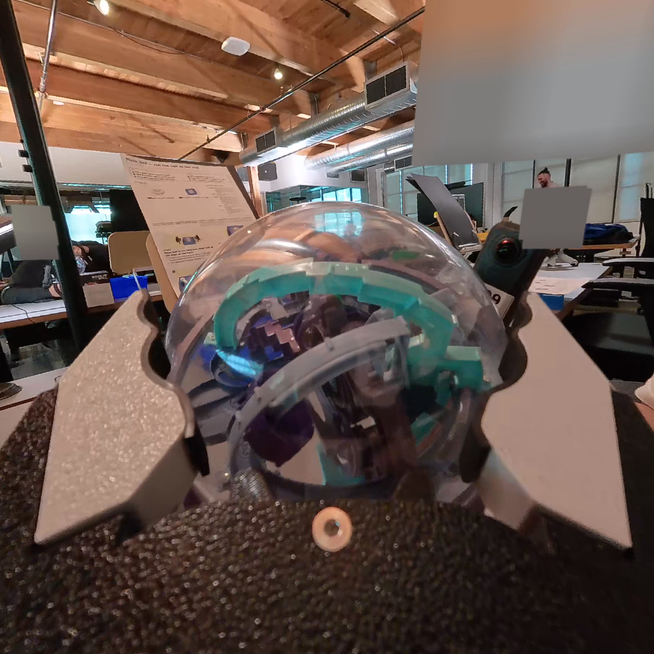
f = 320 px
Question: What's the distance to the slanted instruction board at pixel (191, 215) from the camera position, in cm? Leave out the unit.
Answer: 80.4

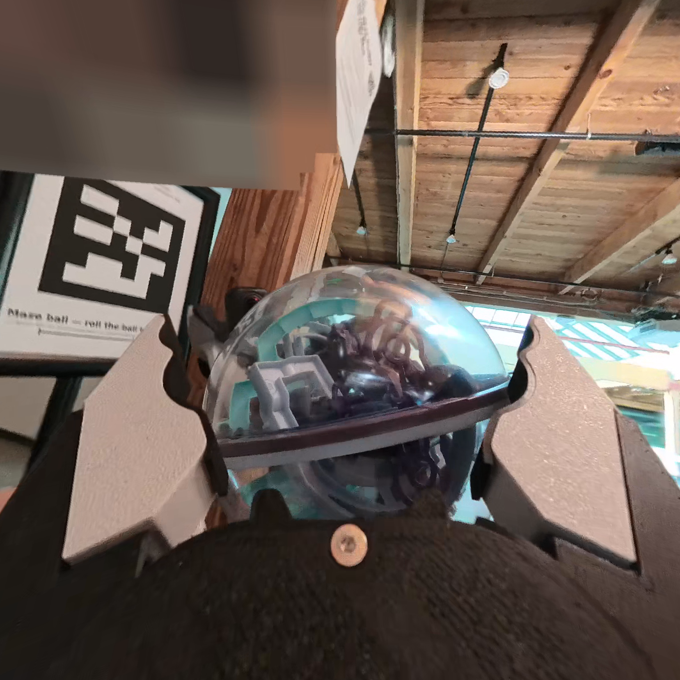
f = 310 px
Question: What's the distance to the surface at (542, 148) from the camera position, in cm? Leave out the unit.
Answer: 272.5

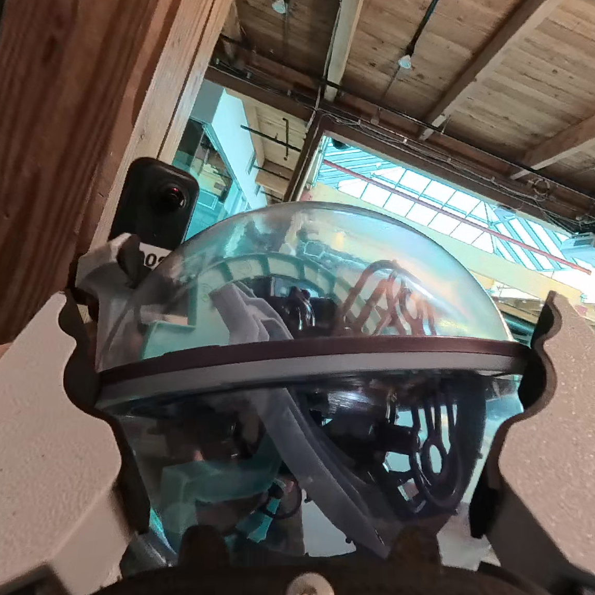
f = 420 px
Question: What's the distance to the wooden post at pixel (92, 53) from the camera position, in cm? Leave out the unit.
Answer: 47.9

